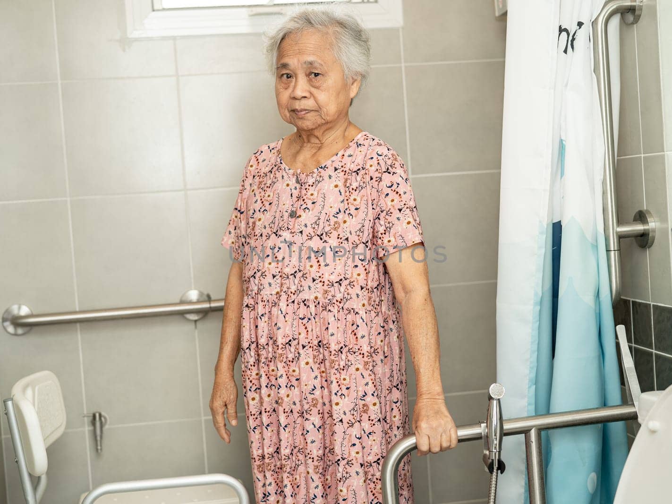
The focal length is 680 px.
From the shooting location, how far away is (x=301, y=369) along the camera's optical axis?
57.4 inches

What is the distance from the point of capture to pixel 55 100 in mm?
1933

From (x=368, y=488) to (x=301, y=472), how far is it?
6.0 inches

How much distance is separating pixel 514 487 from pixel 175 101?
4.51ft

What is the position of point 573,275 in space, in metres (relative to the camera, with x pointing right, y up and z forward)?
(0.51, -0.05, 1.46)

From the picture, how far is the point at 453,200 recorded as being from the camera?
2.06 m

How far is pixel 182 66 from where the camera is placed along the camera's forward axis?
1960 millimetres

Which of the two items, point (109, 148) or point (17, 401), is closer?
point (17, 401)

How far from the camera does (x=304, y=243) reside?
146 centimetres

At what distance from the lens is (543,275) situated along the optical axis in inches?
58.5

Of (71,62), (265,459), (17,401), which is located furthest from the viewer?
(71,62)

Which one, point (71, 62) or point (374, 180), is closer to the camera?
point (374, 180)

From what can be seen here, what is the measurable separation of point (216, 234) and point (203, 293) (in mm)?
179

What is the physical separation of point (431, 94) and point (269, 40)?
66 centimetres

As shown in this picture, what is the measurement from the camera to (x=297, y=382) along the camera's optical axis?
4.82 ft

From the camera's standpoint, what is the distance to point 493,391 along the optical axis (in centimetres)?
118

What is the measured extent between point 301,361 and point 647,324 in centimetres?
79

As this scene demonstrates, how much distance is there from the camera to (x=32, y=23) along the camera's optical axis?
1910mm

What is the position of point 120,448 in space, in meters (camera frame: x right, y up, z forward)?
(-0.64, -0.58, 2.00)

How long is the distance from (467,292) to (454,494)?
2.07ft

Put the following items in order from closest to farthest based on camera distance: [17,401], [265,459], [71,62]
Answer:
[17,401] < [265,459] < [71,62]

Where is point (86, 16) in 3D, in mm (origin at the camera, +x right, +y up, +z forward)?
(-710, 670, 1924)

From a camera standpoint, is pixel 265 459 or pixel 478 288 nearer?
pixel 265 459
